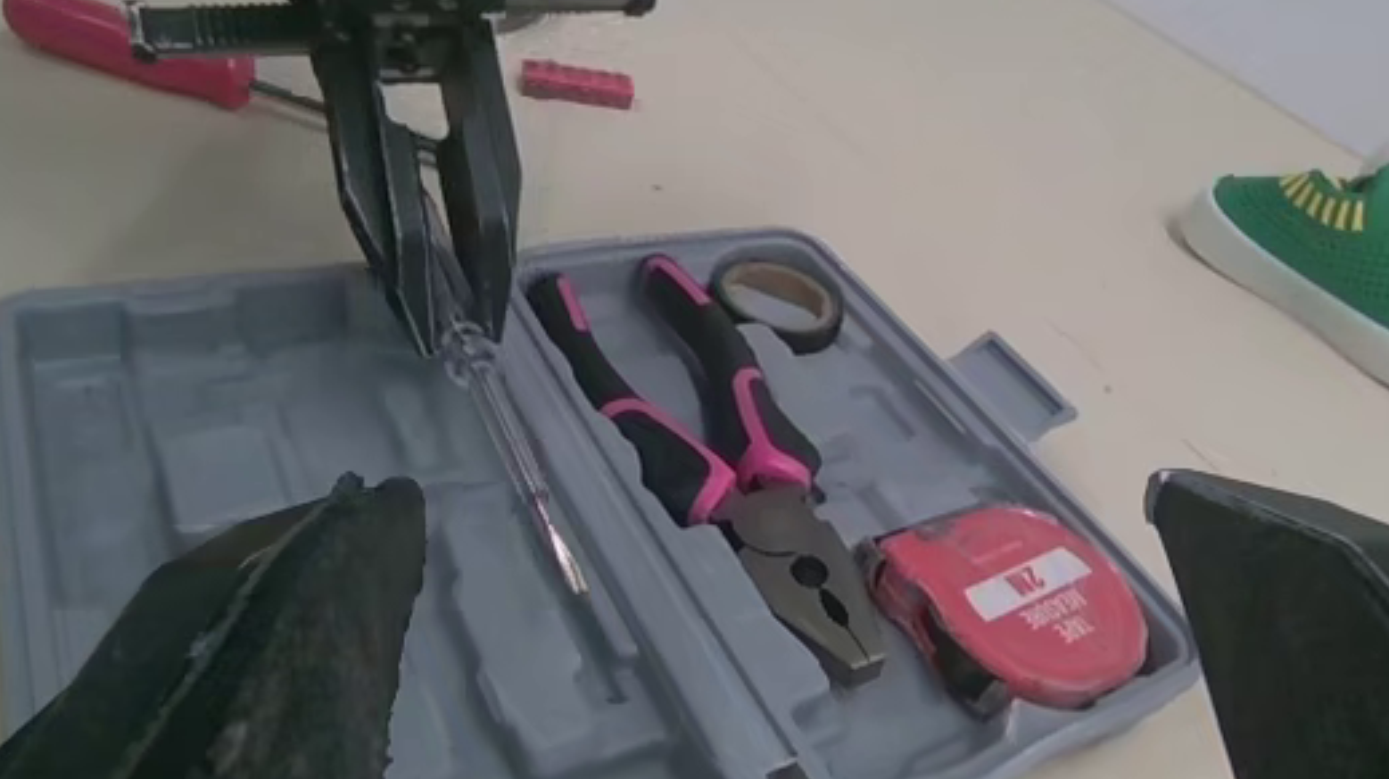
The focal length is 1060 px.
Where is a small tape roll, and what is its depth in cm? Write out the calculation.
Position in the image: (782, 282)
Endpoints: (720, 271), (840, 331)
Span in pixels = sqrt((840 - 720)**2 + (331 - 271)**2) = 134 px
Actual span ~ 4.5 cm
Depth = focal length * actual span / span in pixels = 1060 * 4.5 / 134 = 35.6 cm
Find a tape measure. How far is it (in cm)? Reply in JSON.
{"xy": [1021, 611], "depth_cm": 24.6}
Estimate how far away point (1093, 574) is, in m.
0.26
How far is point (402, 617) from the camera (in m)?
0.10
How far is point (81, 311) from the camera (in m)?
0.26
